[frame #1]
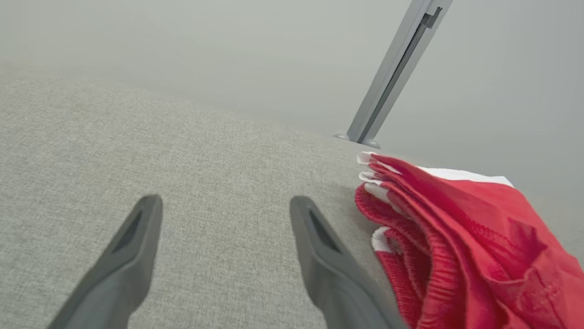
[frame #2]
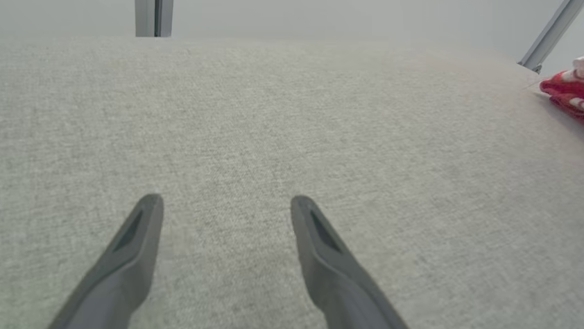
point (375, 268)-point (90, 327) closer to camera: point (90, 327)
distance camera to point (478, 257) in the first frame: 17.5 centimeters
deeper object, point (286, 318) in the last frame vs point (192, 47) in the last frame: point (192, 47) in the last frame
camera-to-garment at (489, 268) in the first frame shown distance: 17.4 centimeters
